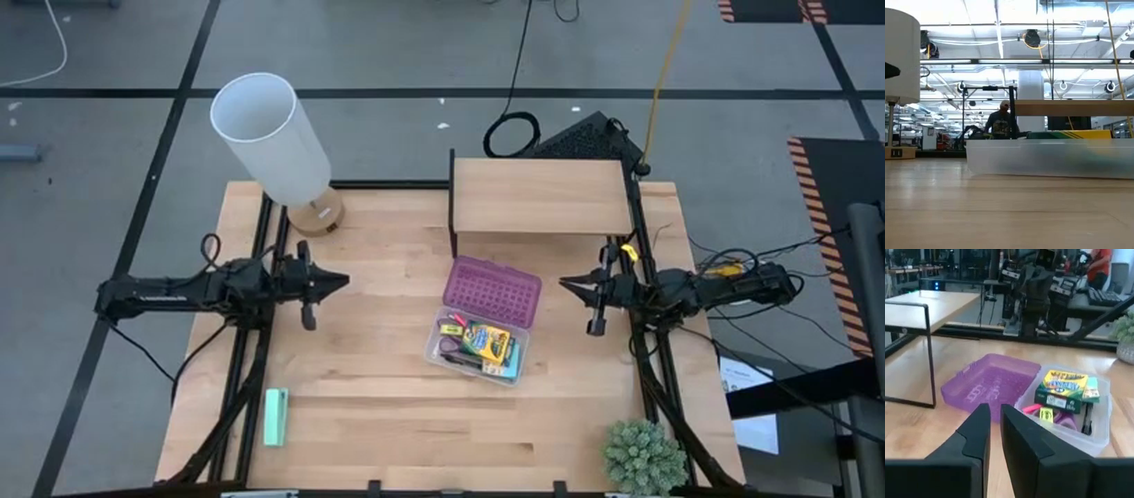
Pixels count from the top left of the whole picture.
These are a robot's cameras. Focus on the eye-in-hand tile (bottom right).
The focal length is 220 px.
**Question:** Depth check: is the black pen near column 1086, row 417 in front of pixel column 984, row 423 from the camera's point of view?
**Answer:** No.

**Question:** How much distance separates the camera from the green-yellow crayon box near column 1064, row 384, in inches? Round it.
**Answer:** Roughly 16 in.

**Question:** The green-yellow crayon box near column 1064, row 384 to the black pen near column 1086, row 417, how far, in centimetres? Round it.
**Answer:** Looks like 6 cm.

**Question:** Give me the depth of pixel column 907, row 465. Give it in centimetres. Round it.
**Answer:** Maybe 3 cm.

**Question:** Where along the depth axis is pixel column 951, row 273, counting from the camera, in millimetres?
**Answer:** Its depth is about 3759 mm.

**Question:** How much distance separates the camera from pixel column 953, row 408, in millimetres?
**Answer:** Roughly 385 mm.

